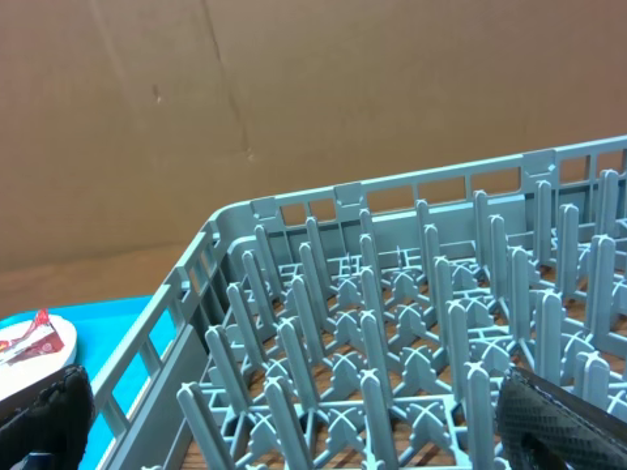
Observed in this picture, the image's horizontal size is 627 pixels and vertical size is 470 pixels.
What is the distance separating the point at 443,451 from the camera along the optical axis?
0.891ft

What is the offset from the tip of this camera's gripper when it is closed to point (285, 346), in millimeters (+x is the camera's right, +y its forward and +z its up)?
(-14, 181, -38)

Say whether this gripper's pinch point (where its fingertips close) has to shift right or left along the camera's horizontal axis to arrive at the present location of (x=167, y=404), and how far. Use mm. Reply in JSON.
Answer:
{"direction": "left", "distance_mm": 100}

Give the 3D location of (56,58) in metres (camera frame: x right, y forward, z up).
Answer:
(-0.353, 0.560, 0.243)

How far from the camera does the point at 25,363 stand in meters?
0.415

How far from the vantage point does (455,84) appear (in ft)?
1.749

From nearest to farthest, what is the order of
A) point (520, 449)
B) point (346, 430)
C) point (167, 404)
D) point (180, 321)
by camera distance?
point (520, 449) → point (346, 430) → point (167, 404) → point (180, 321)

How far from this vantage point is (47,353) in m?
0.421

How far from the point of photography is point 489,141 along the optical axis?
56.1 centimetres

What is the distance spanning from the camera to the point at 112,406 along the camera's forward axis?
0.815ft

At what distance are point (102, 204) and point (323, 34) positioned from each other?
1.396 ft

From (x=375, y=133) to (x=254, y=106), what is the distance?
0.167 m

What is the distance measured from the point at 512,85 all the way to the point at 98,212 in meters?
0.625

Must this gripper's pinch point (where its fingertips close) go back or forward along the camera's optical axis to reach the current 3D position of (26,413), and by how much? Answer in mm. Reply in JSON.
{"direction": "back", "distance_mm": 24}

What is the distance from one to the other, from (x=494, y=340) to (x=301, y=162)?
362mm

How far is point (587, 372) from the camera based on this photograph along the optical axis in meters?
0.200

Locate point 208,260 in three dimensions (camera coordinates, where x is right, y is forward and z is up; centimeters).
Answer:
(-10.5, 41.8, -2.5)

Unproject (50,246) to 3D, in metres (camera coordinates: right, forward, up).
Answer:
(-0.460, 0.714, -0.019)

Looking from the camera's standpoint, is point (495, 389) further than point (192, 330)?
No

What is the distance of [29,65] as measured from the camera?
0.569 metres

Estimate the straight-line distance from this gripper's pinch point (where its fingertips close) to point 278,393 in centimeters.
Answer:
14.0

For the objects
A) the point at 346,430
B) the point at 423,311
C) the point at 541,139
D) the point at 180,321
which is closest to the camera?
the point at 346,430

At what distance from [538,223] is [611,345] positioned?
0.434 feet

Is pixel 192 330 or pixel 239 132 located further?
pixel 239 132

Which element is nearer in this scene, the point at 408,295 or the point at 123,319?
the point at 408,295

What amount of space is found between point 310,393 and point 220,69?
431mm

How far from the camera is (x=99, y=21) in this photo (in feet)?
1.750
